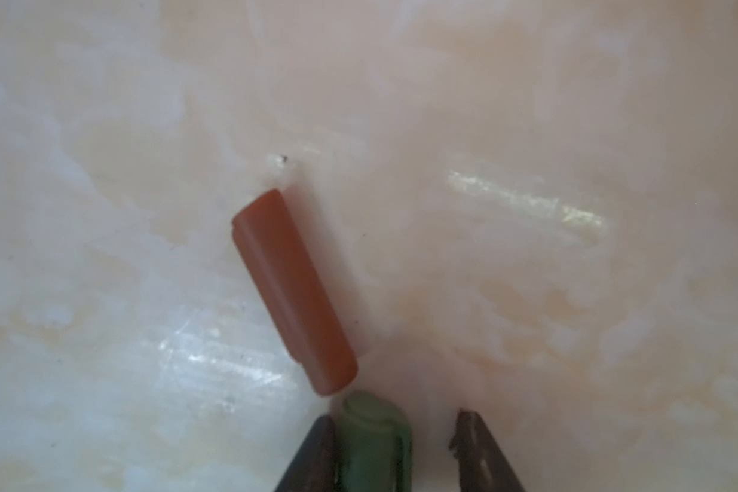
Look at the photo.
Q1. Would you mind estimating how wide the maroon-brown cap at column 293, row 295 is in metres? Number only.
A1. 0.013

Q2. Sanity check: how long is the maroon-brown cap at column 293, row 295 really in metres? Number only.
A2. 0.043

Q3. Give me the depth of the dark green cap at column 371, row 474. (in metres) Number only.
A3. 0.090

